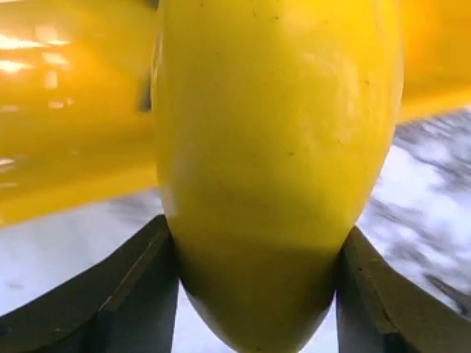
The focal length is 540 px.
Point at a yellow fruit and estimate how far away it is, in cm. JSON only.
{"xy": [278, 59], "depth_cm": 9.1}
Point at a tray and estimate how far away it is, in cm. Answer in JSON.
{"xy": [36, 131], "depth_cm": 28.1}
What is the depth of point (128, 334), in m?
0.094
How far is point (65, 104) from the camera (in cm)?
28.5
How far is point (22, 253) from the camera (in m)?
0.289
